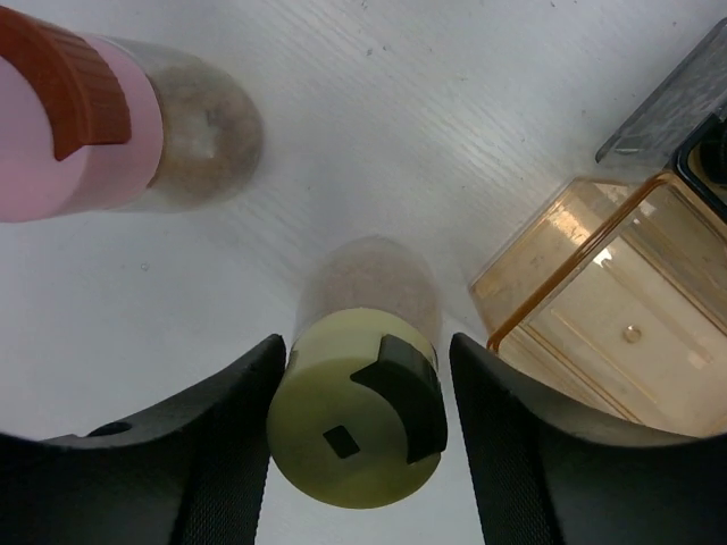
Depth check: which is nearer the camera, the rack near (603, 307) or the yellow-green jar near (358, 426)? The yellow-green jar.
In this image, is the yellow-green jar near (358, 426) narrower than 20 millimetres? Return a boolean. False
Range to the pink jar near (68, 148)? 98 millimetres.
